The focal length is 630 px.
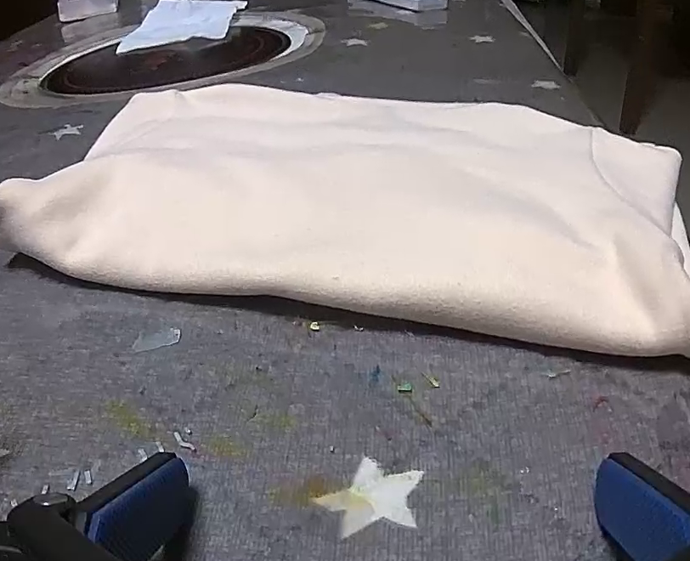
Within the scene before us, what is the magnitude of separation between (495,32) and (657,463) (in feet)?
1.647

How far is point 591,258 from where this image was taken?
19.8cm

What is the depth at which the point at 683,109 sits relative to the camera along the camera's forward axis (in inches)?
93.20

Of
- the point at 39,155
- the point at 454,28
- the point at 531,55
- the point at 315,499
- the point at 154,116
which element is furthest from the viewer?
the point at 454,28

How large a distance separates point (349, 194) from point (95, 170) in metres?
0.110

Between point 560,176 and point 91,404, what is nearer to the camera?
point 91,404

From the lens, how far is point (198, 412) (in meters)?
0.177

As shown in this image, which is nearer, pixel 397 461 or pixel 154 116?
pixel 397 461

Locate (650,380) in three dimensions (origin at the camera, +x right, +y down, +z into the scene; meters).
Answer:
(0.095, 0.030, 0.178)

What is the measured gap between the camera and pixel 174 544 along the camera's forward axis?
141 millimetres

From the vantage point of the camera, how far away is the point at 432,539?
0.140m

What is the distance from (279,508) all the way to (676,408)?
119 millimetres

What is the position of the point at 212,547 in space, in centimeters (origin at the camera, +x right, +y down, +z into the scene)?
(-3.3, 6.4, 14.1)

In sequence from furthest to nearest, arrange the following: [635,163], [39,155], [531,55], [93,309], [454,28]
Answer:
[454,28], [531,55], [39,155], [635,163], [93,309]

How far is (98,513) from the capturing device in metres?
0.095

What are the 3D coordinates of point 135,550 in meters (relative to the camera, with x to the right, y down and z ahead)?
(-0.039, 0.049, 0.104)

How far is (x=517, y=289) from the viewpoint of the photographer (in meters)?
0.189

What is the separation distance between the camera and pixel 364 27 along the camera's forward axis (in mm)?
577

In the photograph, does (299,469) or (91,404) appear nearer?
(299,469)

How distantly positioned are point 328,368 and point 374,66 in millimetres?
325

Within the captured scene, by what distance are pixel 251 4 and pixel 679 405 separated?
0.703 metres

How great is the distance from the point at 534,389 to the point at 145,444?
0.114m

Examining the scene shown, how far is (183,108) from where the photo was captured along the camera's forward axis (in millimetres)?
316
